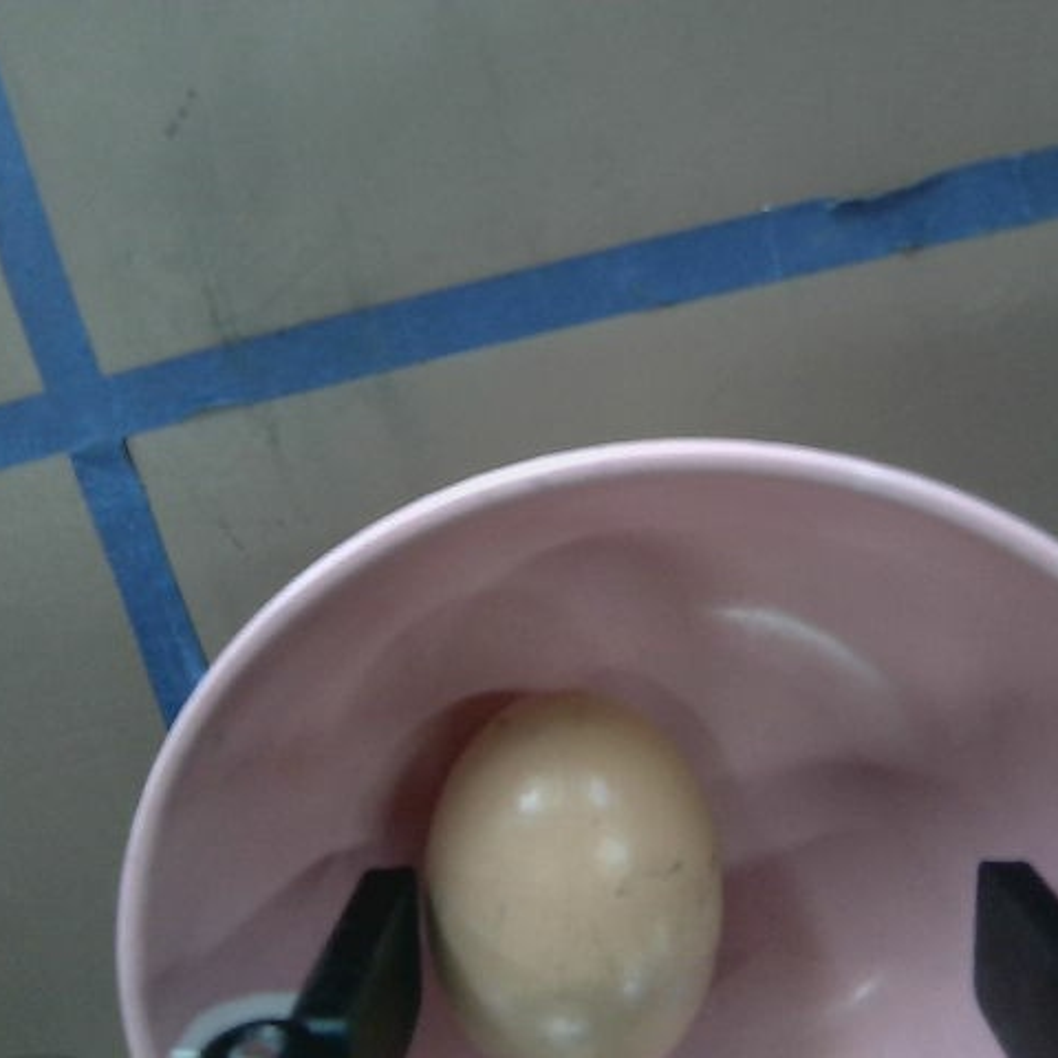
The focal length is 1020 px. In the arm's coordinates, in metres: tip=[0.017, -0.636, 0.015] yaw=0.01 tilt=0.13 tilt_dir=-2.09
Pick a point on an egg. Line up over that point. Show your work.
Egg: pixel (574, 887)
Going straight down, the gripper lands at: (690, 898)
Gap right in the picture ~ -0.016 m
Gap up in the picture ~ 0.015 m
Picture right, in the arm's axes = (cos(yaw), sin(yaw)) = (cos(0.01), sin(0.01)) = (1.000, 0.010)
Picture up, in the arm's axes = (-sin(yaw), cos(yaw)) = (-0.010, 1.000)
Move = gap right * picture right + gap up * picture up = -0.016 * (1.000, 0.010) + 0.015 * (-0.010, 1.000) = (-0.016, 0.015) m
Target = tip + move = (0.017, -0.636) + (-0.016, 0.015) = (0.001, -0.621) m
Length of the move = sqrt((-0.016)**2 + 0.015**2) = 0.022 m
Lined up already (within 0.02 m)? 0.022 >= 0.02, so no
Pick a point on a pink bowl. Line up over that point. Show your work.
Pink bowl: pixel (907, 693)
Going straight down, the gripper lands at: (690, 898)
Gap right in the picture ~ 0.031 m
Gap up in the picture ~ 0.036 m
Picture right, in the arm's axes = (cos(yaw), sin(yaw)) = (cos(0.01), sin(0.01)) = (1.000, 0.010)
Picture up, in the arm's axes = (-sin(yaw), cos(yaw)) = (-0.010, 1.000)
Move = gap right * picture right + gap up * picture up = 0.031 * (1.000, 0.010) + 0.036 * (-0.010, 1.000) = (0.031, 0.036) m
Target = tip + move = (0.017, -0.636) + (0.031, 0.036) = (0.048, -0.600) m
Length of the move = sqrt(0.031**2 + 0.036**2) = 0.048 m
Lined up already (within 0.02 m)? 0.048 >= 0.02, so no
